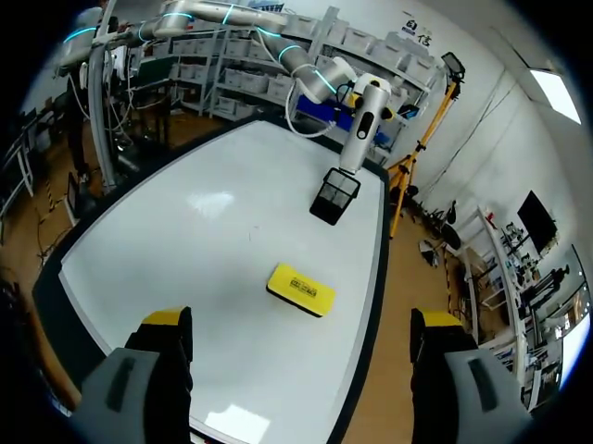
Prompt: How big is the yellow eraser along its longest side?
Response: It's about 10.8 cm long.

Prompt: Estimate depth: the yellow eraser.
Response: I'd say 30.2 cm.

